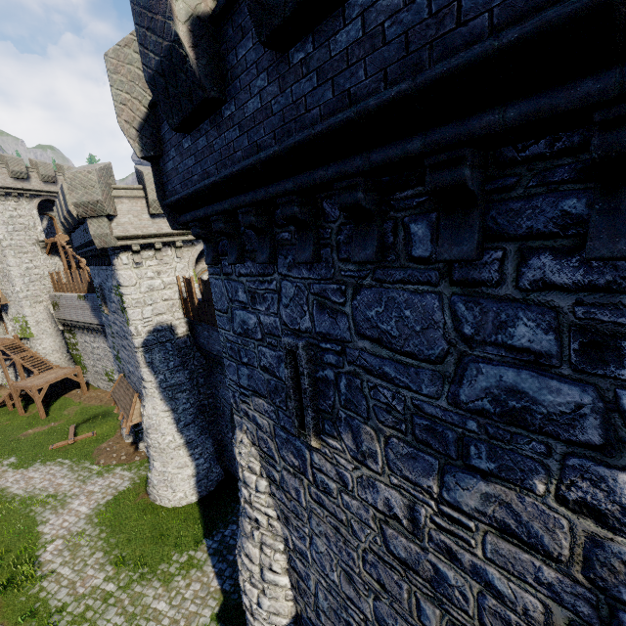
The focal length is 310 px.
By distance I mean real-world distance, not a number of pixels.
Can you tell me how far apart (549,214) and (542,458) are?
6.55 feet

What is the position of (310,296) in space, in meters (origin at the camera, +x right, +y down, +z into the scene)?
(-0.03, -0.23, 4.46)

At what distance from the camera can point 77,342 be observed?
108 ft

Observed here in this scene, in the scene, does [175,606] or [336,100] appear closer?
[336,100]

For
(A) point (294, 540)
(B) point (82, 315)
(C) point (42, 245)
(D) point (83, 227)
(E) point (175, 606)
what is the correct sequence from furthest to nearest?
(C) point (42, 245)
(B) point (82, 315)
(D) point (83, 227)
(E) point (175, 606)
(A) point (294, 540)

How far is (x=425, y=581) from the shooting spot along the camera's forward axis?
4.04 m

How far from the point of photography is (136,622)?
11.9 m

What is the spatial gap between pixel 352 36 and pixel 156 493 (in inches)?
826

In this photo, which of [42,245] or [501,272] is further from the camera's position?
[42,245]

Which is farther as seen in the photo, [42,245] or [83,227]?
[42,245]

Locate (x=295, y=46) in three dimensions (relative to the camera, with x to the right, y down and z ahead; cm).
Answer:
(-16, -255, 300)

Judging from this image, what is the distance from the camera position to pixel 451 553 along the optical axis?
3625 millimetres

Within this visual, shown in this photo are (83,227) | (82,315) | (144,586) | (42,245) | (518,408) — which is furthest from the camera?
(42,245)

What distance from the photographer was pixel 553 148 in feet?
7.05

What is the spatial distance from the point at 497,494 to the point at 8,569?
866 inches

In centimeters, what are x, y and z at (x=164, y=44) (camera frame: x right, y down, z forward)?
(-182, -330, 385)

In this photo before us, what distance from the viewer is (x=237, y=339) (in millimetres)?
6598

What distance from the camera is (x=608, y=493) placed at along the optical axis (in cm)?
236

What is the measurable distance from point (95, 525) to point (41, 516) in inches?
148

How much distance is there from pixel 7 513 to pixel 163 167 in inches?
922

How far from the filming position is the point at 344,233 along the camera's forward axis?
372 centimetres

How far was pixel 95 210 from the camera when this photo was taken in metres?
13.3

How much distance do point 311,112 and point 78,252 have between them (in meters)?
23.5
